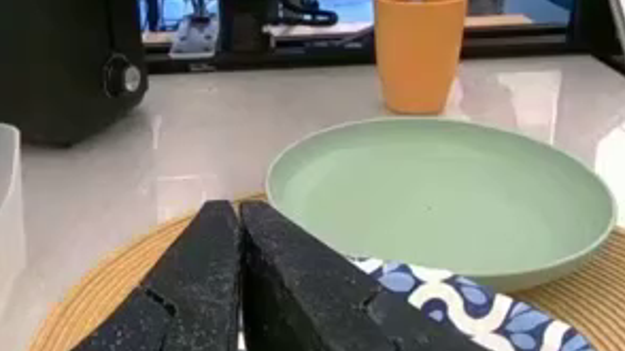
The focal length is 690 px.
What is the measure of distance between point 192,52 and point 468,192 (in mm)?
391

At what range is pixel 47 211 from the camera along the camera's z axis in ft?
1.562

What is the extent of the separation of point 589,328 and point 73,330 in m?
0.258

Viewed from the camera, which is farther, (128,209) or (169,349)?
(128,209)

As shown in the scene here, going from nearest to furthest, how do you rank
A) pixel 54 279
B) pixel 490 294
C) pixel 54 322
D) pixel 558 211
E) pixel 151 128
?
pixel 490 294
pixel 54 322
pixel 54 279
pixel 558 211
pixel 151 128

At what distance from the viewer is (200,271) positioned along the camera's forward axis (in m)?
0.080

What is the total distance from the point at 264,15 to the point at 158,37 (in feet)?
0.542

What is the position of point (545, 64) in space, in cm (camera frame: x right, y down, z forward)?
(23.5, -11.7, 76.6)

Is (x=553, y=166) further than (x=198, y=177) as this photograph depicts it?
No

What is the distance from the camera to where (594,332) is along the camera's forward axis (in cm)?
37.2

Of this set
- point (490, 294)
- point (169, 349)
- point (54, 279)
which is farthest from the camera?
point (54, 279)

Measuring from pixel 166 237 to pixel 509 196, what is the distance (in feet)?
0.725

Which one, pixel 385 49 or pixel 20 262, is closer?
pixel 20 262

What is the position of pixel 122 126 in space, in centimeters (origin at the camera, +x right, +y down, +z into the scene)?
(-17.5, -4.4, 61.5)

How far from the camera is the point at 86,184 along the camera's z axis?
20.26 inches

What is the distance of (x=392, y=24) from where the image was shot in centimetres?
60.3

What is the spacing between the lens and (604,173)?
54.4cm

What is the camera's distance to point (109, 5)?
1.796 ft

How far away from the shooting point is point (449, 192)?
48.6cm

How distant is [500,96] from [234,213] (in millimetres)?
613

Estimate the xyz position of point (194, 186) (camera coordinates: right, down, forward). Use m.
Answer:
(-0.090, 0.008, 0.515)

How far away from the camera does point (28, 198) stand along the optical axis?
0.492 metres

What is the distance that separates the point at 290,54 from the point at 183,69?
0.118 meters
